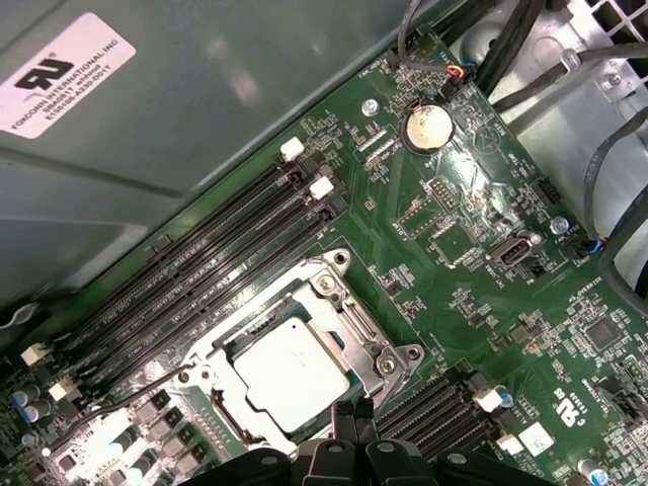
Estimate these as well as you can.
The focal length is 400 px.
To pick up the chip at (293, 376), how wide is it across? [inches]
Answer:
1.6
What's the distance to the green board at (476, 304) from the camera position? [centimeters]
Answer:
18.3
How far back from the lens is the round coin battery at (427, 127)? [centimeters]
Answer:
17.6
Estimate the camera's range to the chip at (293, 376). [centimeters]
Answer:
17.9
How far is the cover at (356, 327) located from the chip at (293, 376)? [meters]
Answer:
0.036
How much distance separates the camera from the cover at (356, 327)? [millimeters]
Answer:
180
